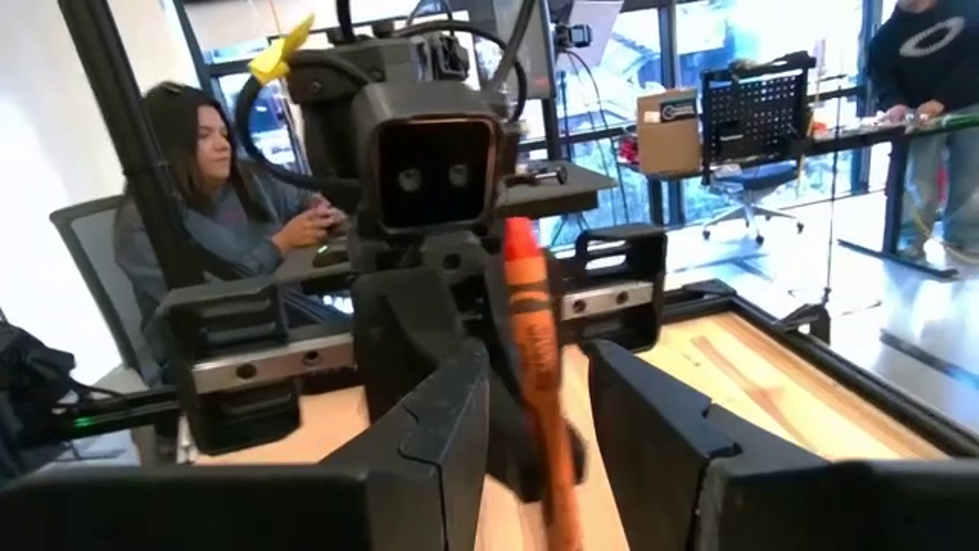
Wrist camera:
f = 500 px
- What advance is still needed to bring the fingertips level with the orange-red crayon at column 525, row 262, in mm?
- 8 millimeters ahead.
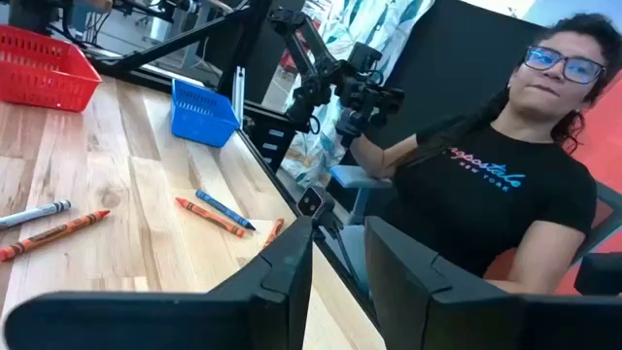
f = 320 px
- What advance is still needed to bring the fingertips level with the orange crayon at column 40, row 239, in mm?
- 126 millimeters ahead.
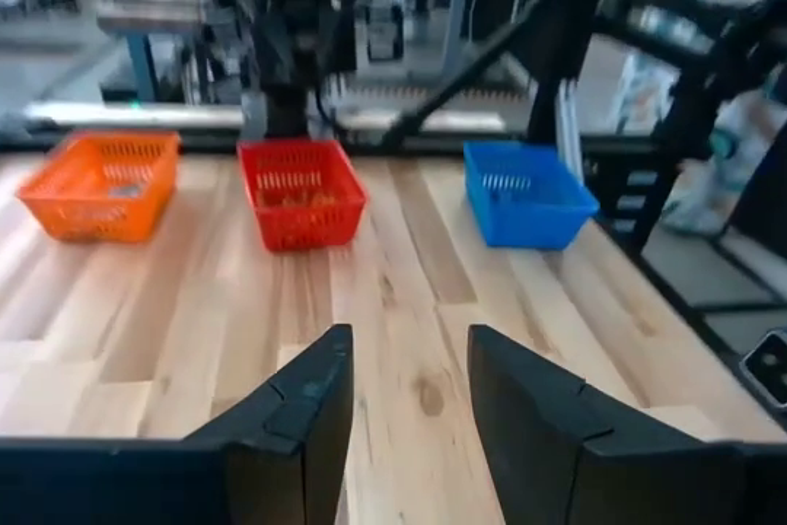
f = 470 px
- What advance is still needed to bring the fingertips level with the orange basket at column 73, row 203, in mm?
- 322 millimeters ahead.
